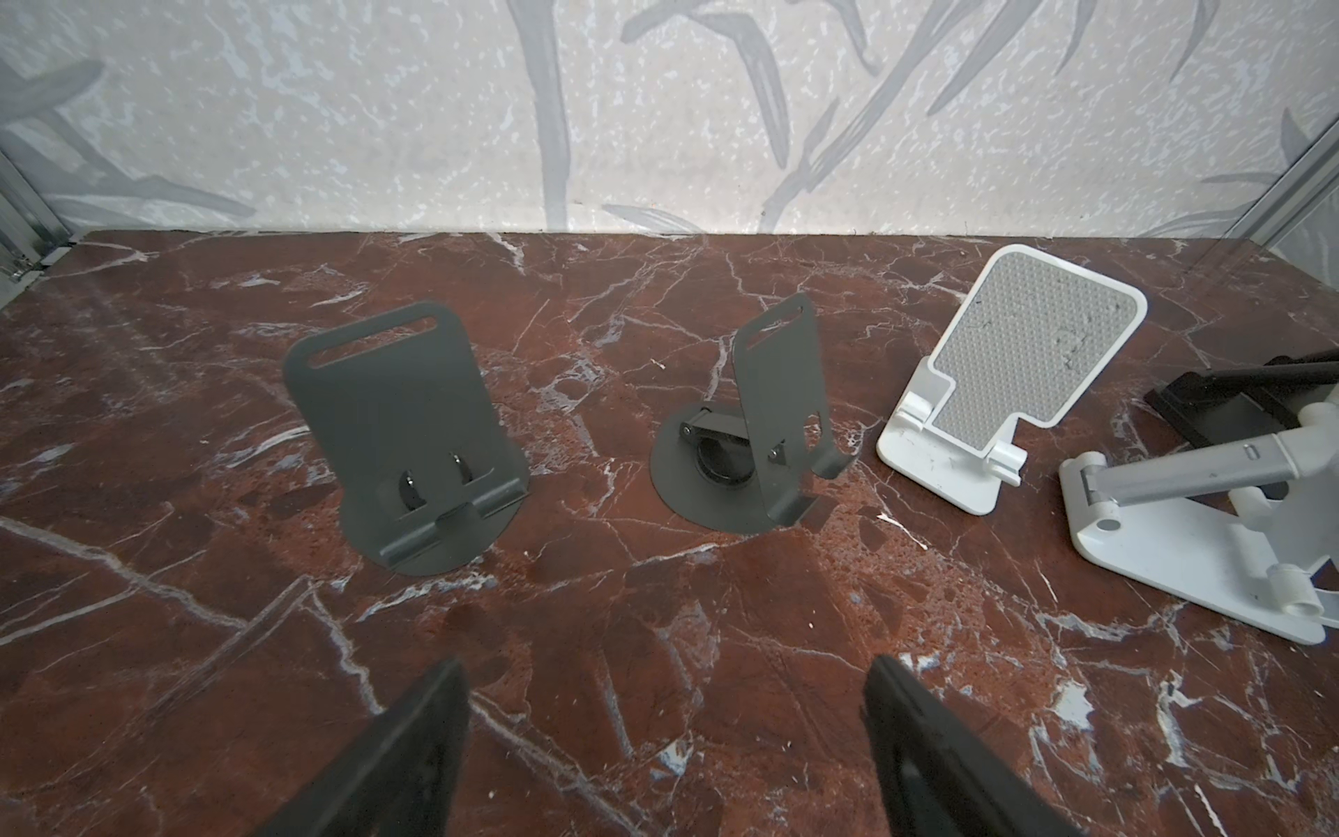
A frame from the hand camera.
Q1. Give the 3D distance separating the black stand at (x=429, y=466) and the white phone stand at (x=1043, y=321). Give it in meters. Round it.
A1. From the black stand at (x=429, y=466) to the white phone stand at (x=1043, y=321) it is 0.28 meters.

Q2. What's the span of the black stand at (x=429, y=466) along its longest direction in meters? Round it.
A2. The longest measurement of the black stand at (x=429, y=466) is around 0.11 meters.

